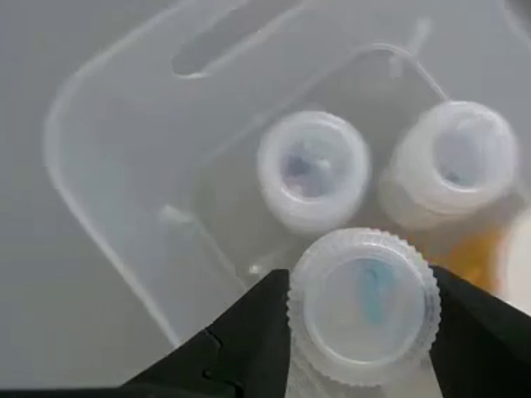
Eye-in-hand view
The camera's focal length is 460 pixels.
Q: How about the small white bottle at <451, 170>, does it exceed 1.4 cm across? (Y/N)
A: Y
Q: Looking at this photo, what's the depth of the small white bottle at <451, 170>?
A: 12.9 cm
